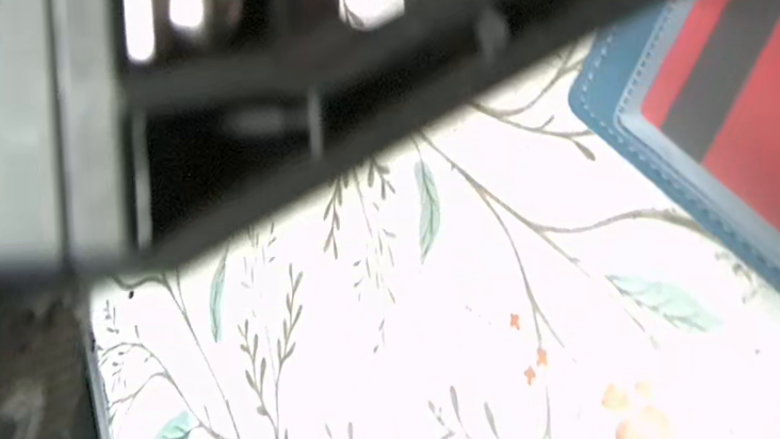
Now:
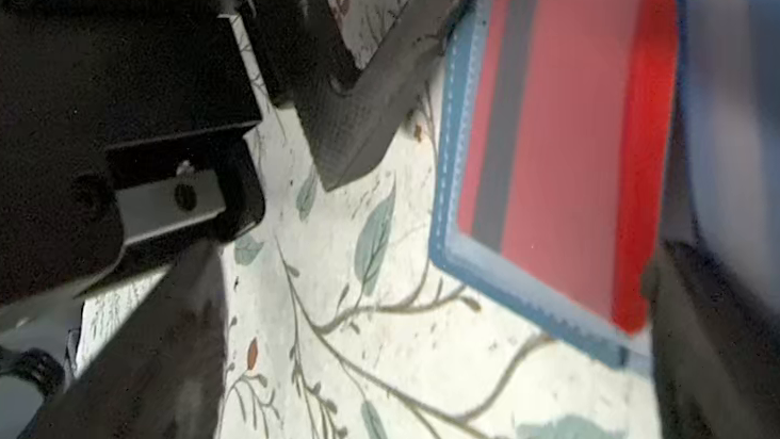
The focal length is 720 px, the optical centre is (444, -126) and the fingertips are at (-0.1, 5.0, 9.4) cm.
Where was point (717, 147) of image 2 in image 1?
out of view
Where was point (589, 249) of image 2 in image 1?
out of view
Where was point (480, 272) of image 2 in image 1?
[644, 148]
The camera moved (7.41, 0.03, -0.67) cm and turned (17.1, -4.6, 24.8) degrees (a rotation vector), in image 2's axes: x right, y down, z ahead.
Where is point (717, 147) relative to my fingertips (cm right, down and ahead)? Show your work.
In image 1: out of view, so can't triangulate
Depth: about 8.6 cm
Right of the camera: about 3.3 cm
Down from the camera: about 3.1 cm
Offset = (right, down, depth) - fingertips = (3.3, 3.1, 8.6) - (-0.1, 5.0, 9.4) = (3.4, -1.9, -0.8) cm
Is that point where the fingertips would close? no
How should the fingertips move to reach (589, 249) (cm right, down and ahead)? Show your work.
In image 1: out of view, so can't triangulate
Depth: about 10.8 cm
Right of the camera: about 2.2 cm
Down from the camera: about 5.3 cm
Offset = (right, down, depth) - fingertips = (2.2, 5.3, 10.8) - (-0.1, 5.0, 9.4) = (2.3, 0.3, 1.4) cm
Is that point where the fingertips would close? maybe
